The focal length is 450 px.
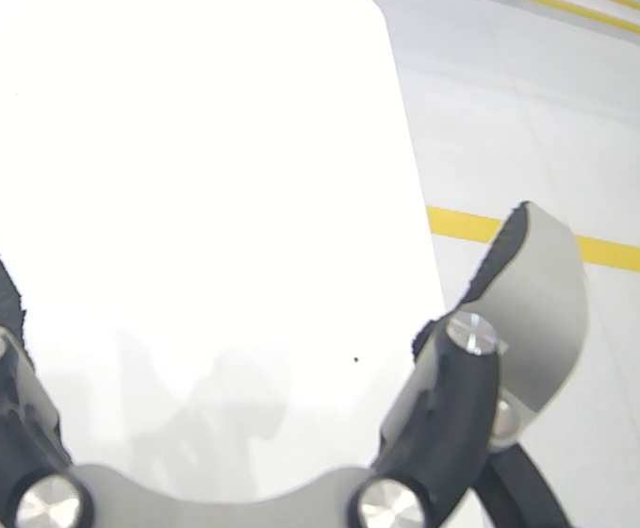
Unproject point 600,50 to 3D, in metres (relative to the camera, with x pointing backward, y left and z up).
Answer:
(-2.192, -1.283, 0.974)

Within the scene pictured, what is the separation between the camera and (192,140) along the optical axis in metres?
0.267

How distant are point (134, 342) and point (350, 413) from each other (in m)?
0.104

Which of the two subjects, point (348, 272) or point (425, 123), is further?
point (425, 123)

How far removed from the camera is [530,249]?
9.9 cm

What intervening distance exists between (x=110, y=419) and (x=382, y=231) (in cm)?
17.8

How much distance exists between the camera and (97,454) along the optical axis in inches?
6.98

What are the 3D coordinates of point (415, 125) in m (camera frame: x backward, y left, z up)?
(-1.520, -0.310, 0.449)

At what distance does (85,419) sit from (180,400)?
41 millimetres

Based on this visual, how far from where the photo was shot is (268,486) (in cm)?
19.6

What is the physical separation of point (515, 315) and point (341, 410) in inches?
5.60

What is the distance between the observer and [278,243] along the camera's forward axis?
0.829 feet

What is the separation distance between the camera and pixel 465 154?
4.991 ft

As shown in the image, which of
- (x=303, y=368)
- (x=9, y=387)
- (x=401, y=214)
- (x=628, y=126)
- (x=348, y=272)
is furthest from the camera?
(x=628, y=126)

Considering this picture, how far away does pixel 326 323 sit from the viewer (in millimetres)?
239

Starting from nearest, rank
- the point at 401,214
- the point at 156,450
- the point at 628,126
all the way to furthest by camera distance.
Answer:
the point at 156,450, the point at 401,214, the point at 628,126

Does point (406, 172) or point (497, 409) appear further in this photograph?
point (406, 172)

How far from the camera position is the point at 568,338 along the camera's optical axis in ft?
0.309

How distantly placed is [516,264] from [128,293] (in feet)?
0.569

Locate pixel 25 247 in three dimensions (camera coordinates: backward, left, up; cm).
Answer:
(-20.2, 14.5, 0.6)

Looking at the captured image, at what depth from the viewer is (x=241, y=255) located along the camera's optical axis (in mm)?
242

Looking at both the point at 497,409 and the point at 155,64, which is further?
the point at 155,64

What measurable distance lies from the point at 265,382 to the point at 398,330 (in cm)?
7.7
